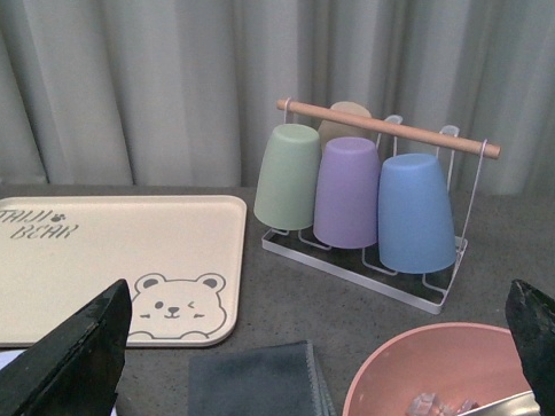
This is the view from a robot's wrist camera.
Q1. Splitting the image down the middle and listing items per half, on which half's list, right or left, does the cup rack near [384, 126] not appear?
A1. Left

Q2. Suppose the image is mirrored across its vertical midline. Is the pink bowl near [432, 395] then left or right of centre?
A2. Left

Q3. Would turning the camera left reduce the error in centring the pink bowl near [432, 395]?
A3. No

